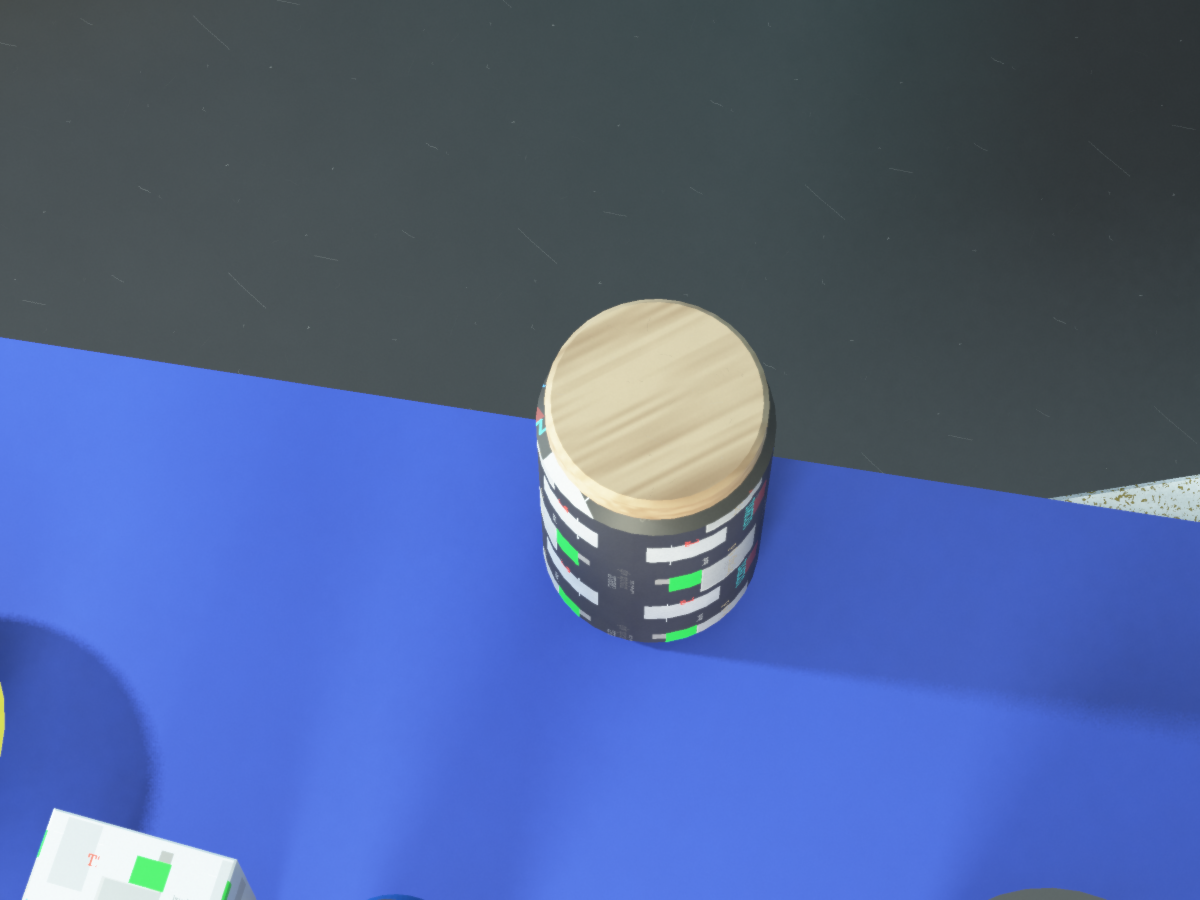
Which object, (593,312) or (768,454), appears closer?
(768,454)

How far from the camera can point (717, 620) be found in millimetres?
1144

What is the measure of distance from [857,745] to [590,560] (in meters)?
0.134

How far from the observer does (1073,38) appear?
206.6 centimetres

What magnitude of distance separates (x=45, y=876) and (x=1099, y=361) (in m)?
1.116

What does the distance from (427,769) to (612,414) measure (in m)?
0.181

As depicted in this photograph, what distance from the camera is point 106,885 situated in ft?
3.294

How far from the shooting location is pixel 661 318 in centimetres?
103.5

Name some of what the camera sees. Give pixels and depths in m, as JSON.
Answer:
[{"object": "jar", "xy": [654, 469], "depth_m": 1.016}]

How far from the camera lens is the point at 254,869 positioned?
111.9 cm

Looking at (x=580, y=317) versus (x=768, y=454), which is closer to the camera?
(x=768, y=454)

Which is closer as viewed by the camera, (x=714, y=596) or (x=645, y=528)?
(x=645, y=528)

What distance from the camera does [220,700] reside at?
1.141 m

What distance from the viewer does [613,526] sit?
103.0 centimetres

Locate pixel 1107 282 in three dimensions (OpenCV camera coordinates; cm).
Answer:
(32.8, -10.8, 200.3)

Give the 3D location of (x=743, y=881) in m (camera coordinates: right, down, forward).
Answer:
(0.052, 0.156, 1.117)

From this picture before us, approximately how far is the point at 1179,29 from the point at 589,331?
3.713 ft

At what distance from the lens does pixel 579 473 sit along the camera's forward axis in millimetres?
1017
